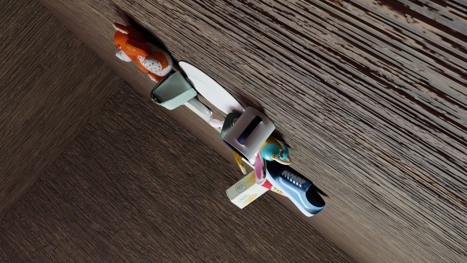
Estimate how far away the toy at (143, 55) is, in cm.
87.4
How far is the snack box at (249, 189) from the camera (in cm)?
131.6
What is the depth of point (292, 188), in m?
1.030
